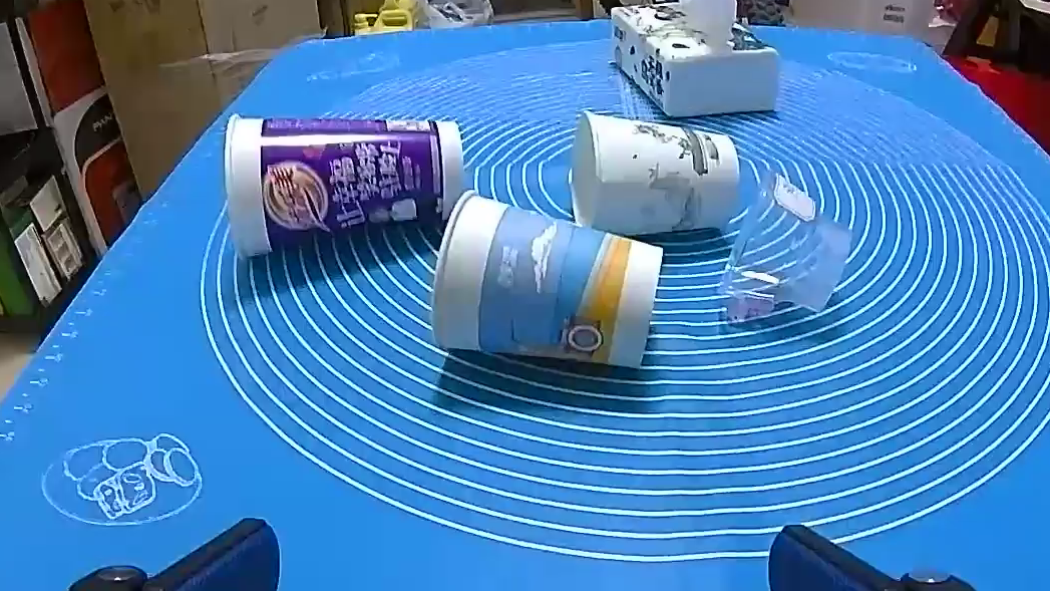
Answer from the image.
To reach the white patterned cup near column 654, row 174, which way would the purple cup near column 343, row 186 need to slide across the image, right or left?
=> Right.
Is the purple cup near column 343, row 186 to the right of the blue-and-white cup near column 544, row 296 or to the left of it, in the image?
=> Left.
Given the purple cup near column 343, row 186, is the blue-and-white cup near column 544, row 296 down or up from it in the picture?
=> Down.
What depth direction, closer to the camera or farther from it, takes the blue-and-white cup near column 544, row 296 to the tissue box near column 694, row 65?
=> Farther.
one word, left or right: which side of the tissue box near column 694, row 65 is the purple cup near column 343, row 186 on in the picture?
=> Left.
Would a finger opening of 4 cm be wide enough for the blue-and-white cup near column 544, row 296? Yes or no?
=> No.
relative to the blue-and-white cup near column 544, row 296, is the white patterned cup near column 654, row 174 down or up in the photo
=> Up.
